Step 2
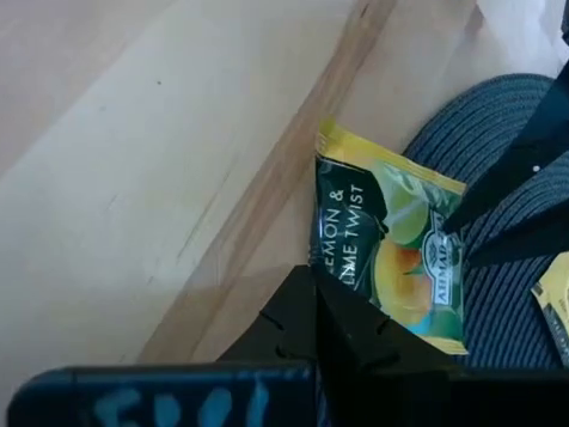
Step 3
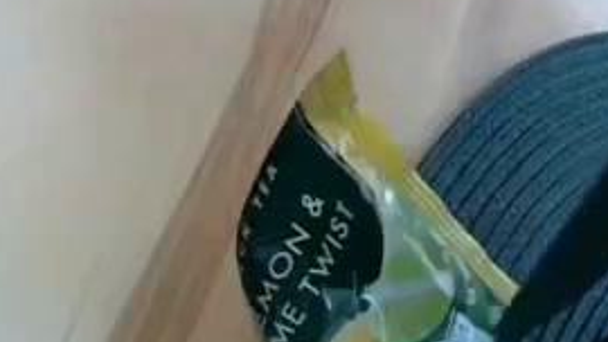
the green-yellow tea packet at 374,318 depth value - 126 millimeters
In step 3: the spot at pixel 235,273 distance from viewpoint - 127 millimeters
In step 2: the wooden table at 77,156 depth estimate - 82 millimeters
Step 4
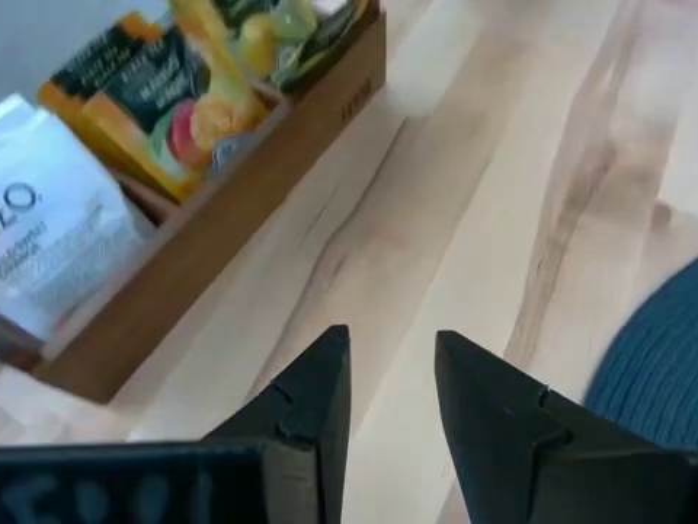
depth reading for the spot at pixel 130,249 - 203 millimeters
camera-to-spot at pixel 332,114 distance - 260 millimeters
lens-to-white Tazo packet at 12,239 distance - 178 millimeters
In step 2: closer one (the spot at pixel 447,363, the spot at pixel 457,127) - The spot at pixel 447,363
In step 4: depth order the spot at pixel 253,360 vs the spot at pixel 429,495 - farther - The spot at pixel 253,360
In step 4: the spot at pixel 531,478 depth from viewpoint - 62 millimeters
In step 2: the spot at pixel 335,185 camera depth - 112 millimeters
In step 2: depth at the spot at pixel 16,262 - 74 millimeters
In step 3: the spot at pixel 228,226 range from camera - 129 millimeters
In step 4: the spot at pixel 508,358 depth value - 210 millimeters
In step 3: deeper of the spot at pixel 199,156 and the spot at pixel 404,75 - The spot at pixel 404,75
